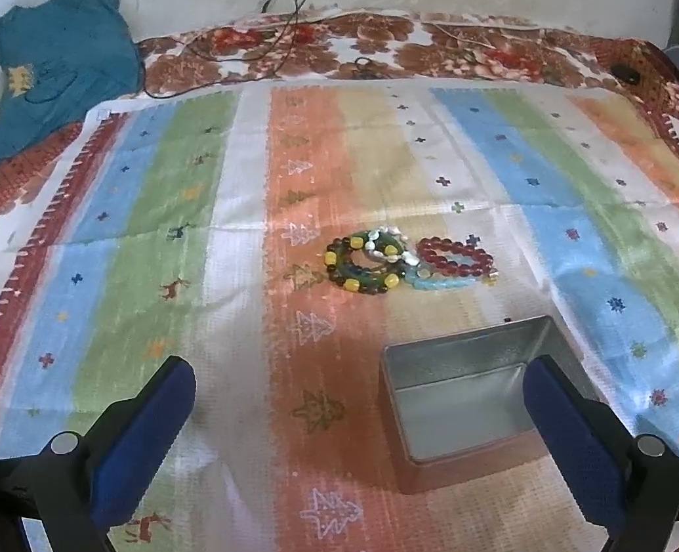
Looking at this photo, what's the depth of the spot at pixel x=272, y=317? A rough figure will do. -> 14 inches
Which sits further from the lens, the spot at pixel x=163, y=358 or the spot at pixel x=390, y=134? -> The spot at pixel x=390, y=134
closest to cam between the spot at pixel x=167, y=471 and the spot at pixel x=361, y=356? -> The spot at pixel x=167, y=471
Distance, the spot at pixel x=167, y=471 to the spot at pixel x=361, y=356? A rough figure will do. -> 7 inches
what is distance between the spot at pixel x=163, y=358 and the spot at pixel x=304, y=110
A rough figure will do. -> 19 inches
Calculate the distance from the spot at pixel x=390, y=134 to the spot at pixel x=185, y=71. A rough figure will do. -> 21 inches
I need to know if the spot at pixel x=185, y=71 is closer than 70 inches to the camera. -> Yes
